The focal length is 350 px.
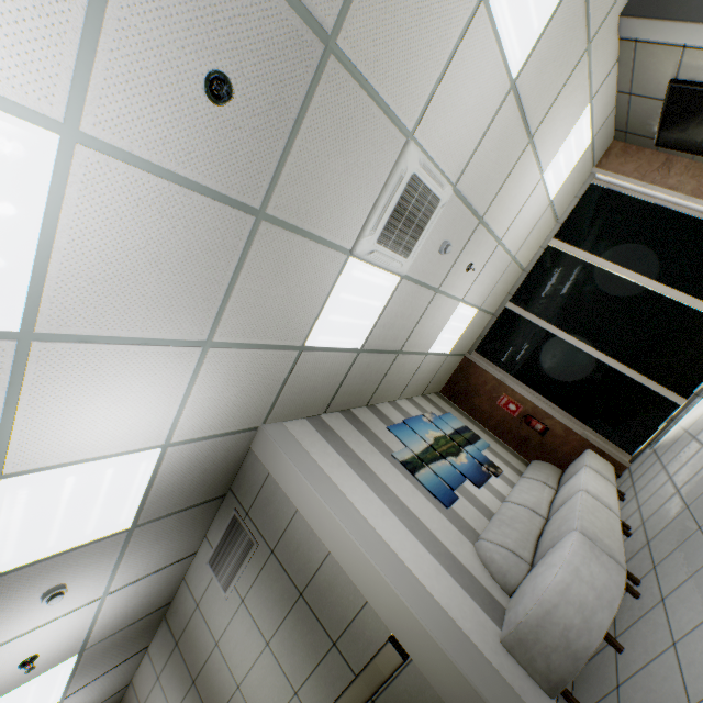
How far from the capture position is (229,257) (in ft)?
7.52

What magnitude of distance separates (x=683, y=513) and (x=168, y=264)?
473cm

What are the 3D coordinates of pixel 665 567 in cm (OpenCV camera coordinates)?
(256, 176, 287)

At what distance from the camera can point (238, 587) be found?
3.87 m

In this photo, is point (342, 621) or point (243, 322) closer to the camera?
point (243, 322)

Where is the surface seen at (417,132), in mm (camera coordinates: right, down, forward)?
(530, -1747, 2803)

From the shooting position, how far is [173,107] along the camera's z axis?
1640mm

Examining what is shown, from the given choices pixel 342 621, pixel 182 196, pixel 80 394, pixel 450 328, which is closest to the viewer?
pixel 182 196

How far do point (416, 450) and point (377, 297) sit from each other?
7.63ft

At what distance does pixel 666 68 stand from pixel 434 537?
19.8ft

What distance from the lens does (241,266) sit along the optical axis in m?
2.41

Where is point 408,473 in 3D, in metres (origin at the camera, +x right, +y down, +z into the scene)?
(0.69, 1.50, 4.30)

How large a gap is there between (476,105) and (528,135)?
4.51 feet

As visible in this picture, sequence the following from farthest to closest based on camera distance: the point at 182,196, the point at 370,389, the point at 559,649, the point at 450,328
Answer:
the point at 450,328 → the point at 370,389 → the point at 559,649 → the point at 182,196

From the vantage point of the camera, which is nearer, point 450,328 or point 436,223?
point 436,223

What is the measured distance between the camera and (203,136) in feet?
5.89

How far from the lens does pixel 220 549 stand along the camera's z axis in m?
4.06

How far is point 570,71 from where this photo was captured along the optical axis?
12.6 feet

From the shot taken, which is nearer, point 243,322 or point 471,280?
point 243,322

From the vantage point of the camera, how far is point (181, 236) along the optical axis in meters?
2.01

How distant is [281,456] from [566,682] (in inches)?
110

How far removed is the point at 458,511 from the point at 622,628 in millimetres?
1652

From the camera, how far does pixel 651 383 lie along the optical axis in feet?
19.0
